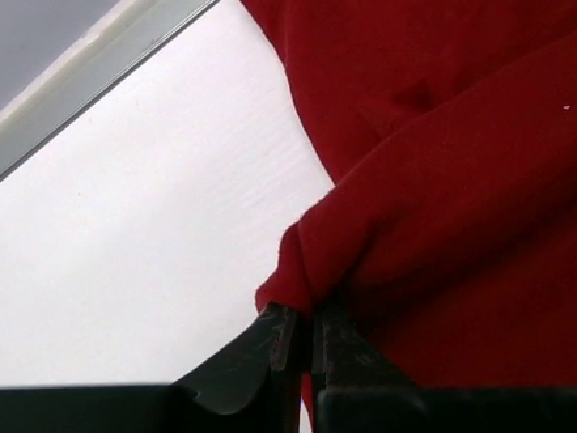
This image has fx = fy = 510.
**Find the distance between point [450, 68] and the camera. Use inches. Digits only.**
6.9

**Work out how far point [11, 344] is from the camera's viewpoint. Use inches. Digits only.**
11.8

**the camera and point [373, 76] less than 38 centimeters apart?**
Yes

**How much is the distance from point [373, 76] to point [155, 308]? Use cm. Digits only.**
14.8

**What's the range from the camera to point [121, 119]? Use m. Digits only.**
0.265

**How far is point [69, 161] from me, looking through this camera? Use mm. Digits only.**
281

